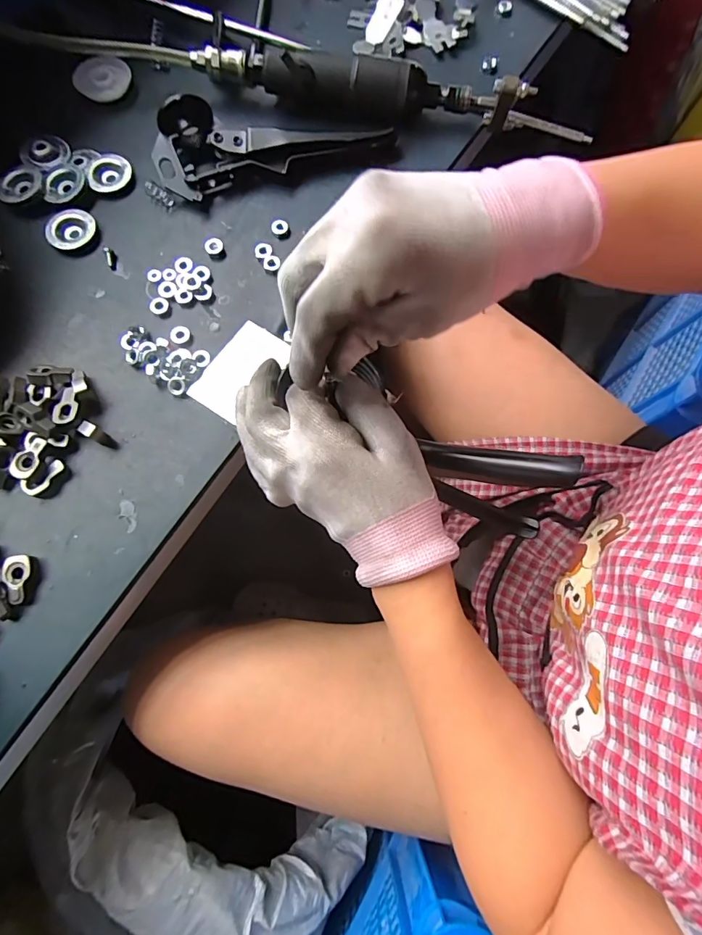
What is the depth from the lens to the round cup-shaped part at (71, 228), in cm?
36.1
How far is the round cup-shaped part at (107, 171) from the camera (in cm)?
37.8
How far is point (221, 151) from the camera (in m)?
0.36
